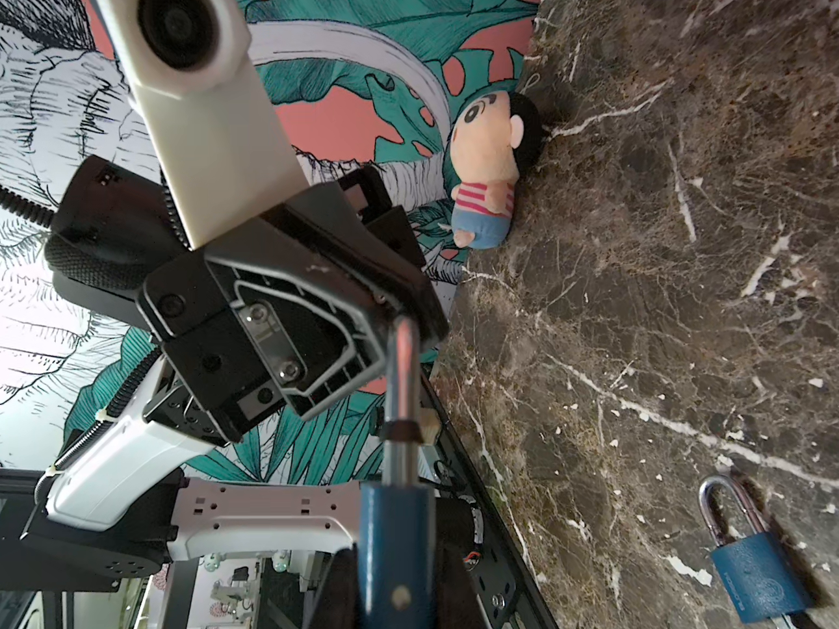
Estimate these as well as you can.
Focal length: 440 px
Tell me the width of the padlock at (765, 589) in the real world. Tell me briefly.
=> It measures about 3.6 cm.
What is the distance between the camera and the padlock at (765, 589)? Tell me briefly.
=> 23.0 cm from the camera.
